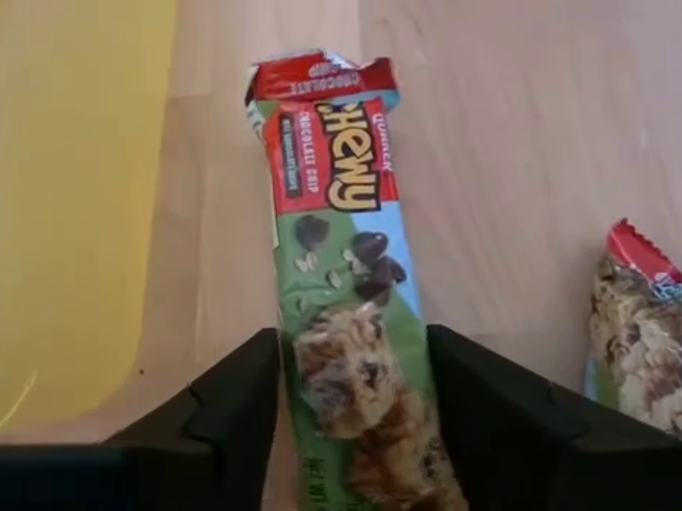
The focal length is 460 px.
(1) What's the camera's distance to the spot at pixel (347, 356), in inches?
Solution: 3.3 inches
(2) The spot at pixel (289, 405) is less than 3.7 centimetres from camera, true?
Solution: No
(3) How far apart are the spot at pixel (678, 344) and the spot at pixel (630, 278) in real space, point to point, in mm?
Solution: 14 millimetres
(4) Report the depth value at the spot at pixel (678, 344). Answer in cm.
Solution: 9.0 centimetres
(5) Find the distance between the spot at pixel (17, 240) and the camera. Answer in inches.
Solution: 4.3 inches
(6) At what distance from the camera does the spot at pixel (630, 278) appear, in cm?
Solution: 9.3 centimetres
